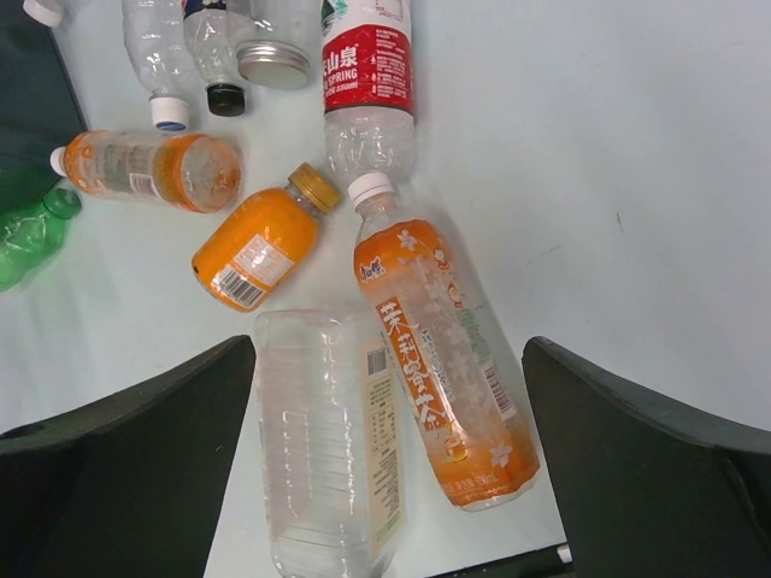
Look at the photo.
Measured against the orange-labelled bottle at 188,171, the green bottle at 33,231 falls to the left in the image.
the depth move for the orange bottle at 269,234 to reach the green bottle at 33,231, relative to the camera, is farther
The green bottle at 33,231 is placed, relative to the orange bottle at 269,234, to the left in this shot.
